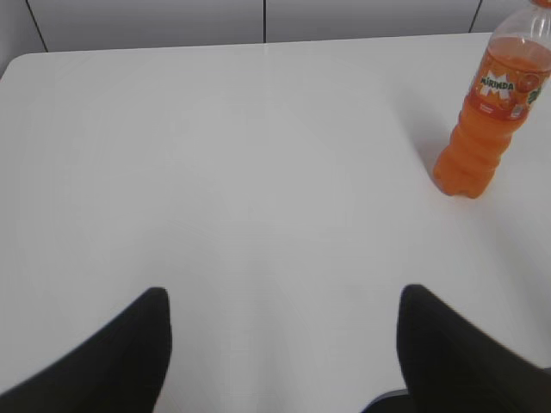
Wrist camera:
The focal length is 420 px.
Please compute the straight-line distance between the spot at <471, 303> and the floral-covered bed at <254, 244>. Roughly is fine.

Floral-covered bed not visible

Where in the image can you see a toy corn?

No toy corn in this image

At which pixel can you see a bottle, and how far away, in centimetres?

<490, 121>, 41cm

